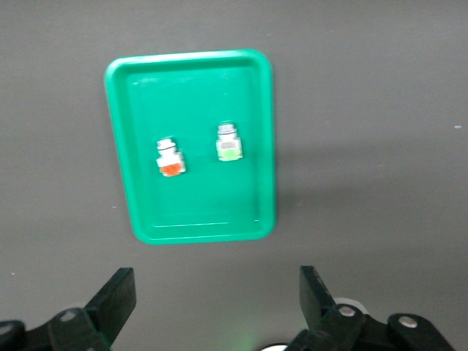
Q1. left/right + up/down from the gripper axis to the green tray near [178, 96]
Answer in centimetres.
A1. It's 8.9 centimetres left and 17.3 centimetres up.

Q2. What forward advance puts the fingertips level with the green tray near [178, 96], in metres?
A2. It's 0.333 metres.

